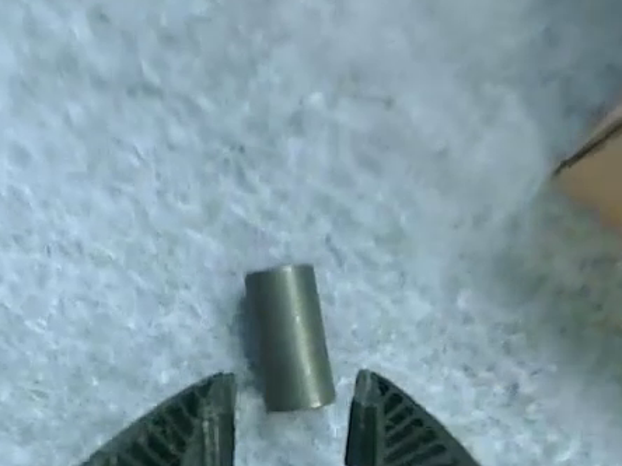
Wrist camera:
Looking at this photo, is the spot at pixel (126, 452) or the bare sleeve at (290, 335) farther from where the picture was taken? Format: JSON
=> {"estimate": "bare sleeve at (290, 335)"}
How far off is the spot at pixel (440, 372) from whoever took this picture? I need it in millimetres. Format: JSON
=> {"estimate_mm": 161}
Can you tell how far the spot at pixel (500, 358) is from the camera? I need it in millimetres. Format: JSON
=> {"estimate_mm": 161}
Give me the range from the camera to the spot at pixel (255, 28). I need it in millimetres. Format: JSON
=> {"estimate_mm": 176}
please estimate depth for the spot at pixel (502, 235)
I need it in millimetres. Format: JSON
=> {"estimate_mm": 165}
How far from the camera would you say the spot at pixel (188, 311) is? I need it in millimetres. Format: JSON
=> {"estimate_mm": 165}
